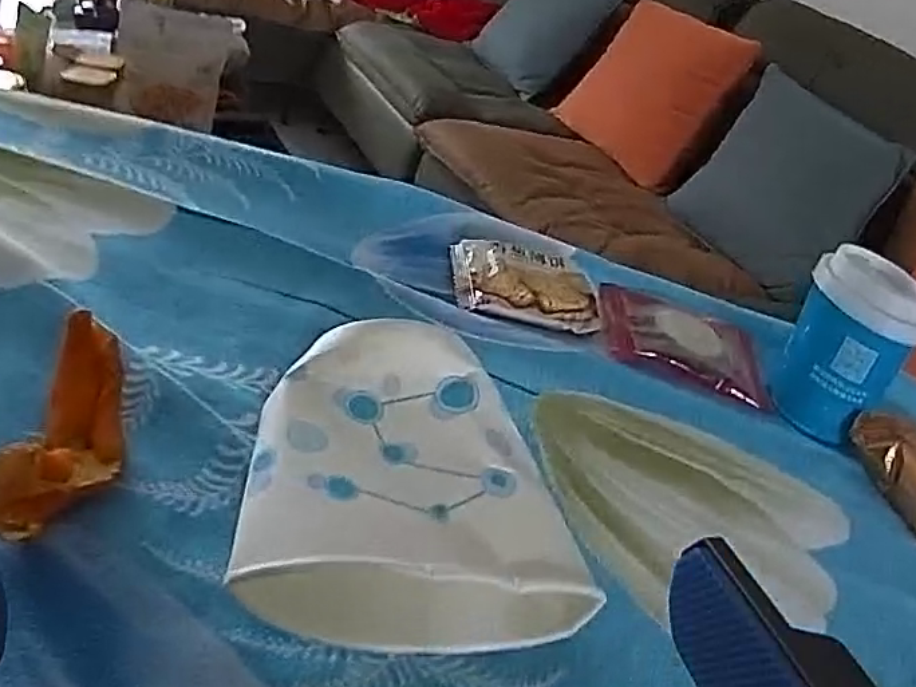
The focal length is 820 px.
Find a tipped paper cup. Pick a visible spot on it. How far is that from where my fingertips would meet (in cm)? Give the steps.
Where the fingertips would meet: pixel (344, 556), depth ≈ 12.9 cm
Tipped paper cup: pixel (409, 485), depth ≈ 19.2 cm
Forward = object depth − fingertip depth = 19.2 − 12.9 = 6.3 cm
Right of the fingertips ≈ 1.6 cm
Down from the fingertips ≈ 0.0 cm
Total distance = √(forward² + right² + down²) = √(6.3² + 1.6² + 0.0²) = 6.5 cm
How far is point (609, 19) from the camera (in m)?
2.11
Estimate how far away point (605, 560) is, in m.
0.23
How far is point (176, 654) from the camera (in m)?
0.17
